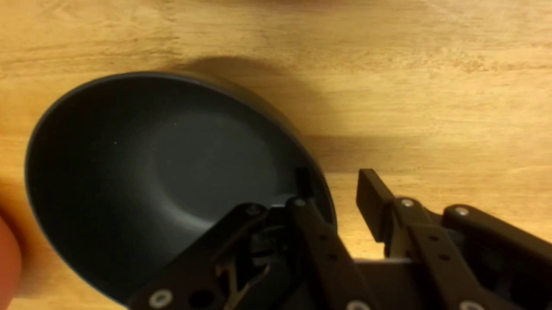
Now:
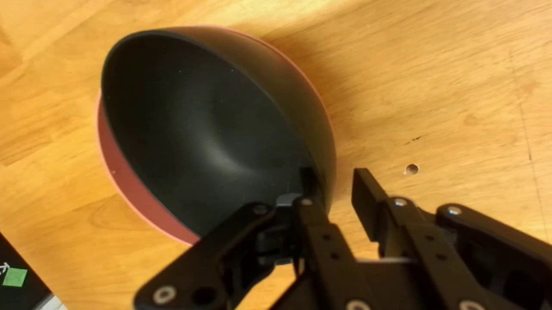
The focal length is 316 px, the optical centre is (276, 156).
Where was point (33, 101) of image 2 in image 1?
out of view
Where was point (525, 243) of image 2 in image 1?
on the gripper
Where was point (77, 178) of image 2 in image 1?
out of view
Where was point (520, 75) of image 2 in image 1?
hidden
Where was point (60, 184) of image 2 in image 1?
out of view
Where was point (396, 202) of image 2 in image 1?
on the gripper
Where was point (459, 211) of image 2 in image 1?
on the gripper
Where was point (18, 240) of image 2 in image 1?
out of view
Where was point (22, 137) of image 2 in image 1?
out of view
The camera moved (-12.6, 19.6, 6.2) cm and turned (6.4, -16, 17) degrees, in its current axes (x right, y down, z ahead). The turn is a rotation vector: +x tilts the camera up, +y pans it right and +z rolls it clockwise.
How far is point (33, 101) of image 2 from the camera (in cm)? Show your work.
Match in image 1: out of view, so can't triangulate
Estimated depth ≈ 32.2 cm
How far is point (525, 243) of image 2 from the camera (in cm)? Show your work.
Match in image 1: it moves with the camera, so can't triangulate
Estimated depth ≈ 10.1 cm
